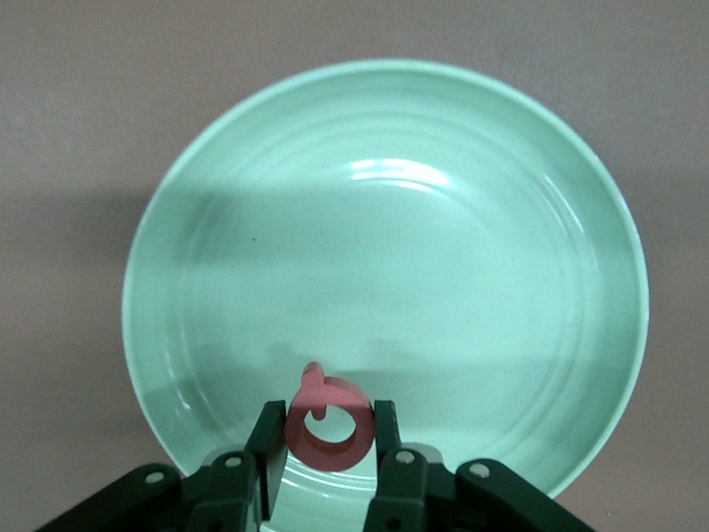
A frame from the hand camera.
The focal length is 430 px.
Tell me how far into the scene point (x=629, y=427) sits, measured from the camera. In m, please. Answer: 0.198 m
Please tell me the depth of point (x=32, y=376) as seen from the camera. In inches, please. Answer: 7.6 in
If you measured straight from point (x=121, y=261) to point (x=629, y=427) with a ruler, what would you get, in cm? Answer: 24.1 cm
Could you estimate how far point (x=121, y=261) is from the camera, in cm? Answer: 18.1 cm
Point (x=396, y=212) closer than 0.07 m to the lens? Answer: No
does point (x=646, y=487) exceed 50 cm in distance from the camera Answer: No
